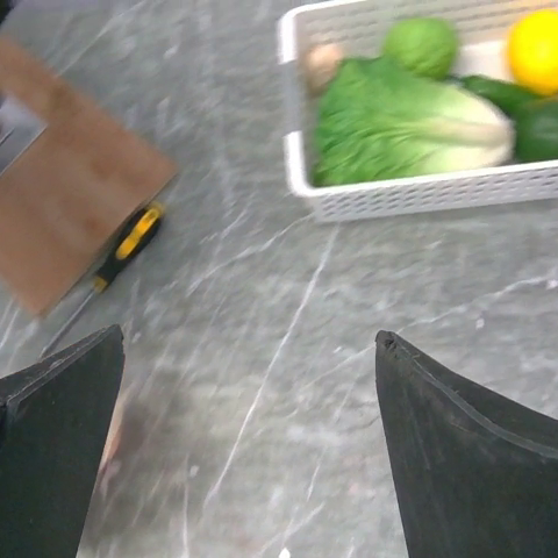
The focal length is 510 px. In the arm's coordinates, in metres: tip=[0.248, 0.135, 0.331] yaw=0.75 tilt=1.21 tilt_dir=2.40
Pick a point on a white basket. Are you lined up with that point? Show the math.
White basket: at (551, 177)
Going straight down, the gripper lands at: (336, 413)
Error right in the image ≈ 0.192 m
Error up in the image ≈ 0.186 m
Image right, in the arm's axes = (cos(yaw), sin(yaw)) = (cos(0.75), sin(0.75)) = (0.732, 0.682)
Image up, in the arm's axes = (-sin(yaw), cos(yaw)) = (-0.682, 0.732)
Move = error right × image right + error up × image up = 0.192 × (0.732, 0.682) + 0.186 × (-0.682, 0.732) = (0.014, 0.267) m
New position = tip + move = (0.248, 0.135) + (0.014, 0.267) = (0.262, 0.402) m
Distance to move = √(0.014² + 0.267²) = 0.267 m
Lined up (within 0.02 m)? 0.267 ≥ 0.02, so no
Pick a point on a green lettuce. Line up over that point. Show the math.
Green lettuce: at (405, 127)
Going straight down, the gripper lands at: (336, 413)
Error right in the image ≈ 0.074 m
Error up in the image ≈ 0.228 m
Image right, in the arm's axes = (cos(yaw), sin(yaw)) = (cos(0.75), sin(0.75)) = (0.732, 0.682)
Image up, in the arm's axes = (-sin(yaw), cos(yaw)) = (-0.682, 0.732)
Move = error right × image right + error up × image up = 0.074 × (0.732, 0.682) + 0.228 × (-0.682, 0.732) = (-0.101, 0.217) m
New position = tip + move = (0.248, 0.135) + (-0.101, 0.217) = (0.147, 0.352) m
Distance to move = √((-0.101)² + 0.217²) = 0.239 m
Lined up before moving (within 0.02 m)? 0.239 ≥ 0.02, so no
